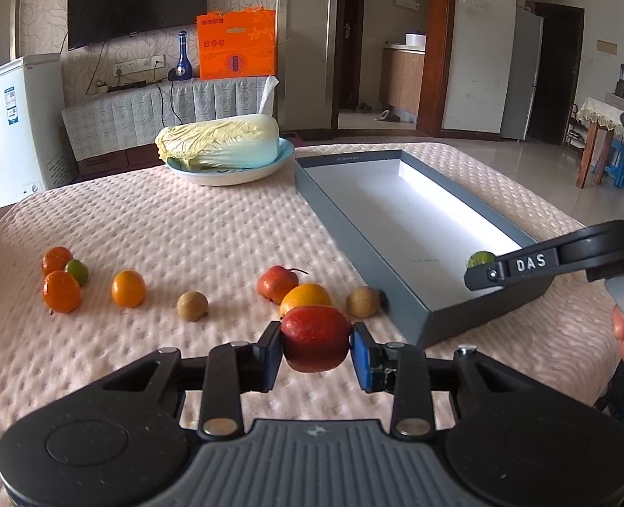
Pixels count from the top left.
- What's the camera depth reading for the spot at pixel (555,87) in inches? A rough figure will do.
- Around 111 inches
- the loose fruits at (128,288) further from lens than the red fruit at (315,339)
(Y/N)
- Y
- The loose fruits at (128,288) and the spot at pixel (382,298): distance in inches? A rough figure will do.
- Around 8 inches
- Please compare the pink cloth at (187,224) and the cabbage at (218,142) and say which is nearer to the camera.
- The pink cloth
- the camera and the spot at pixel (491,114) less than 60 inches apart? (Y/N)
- N
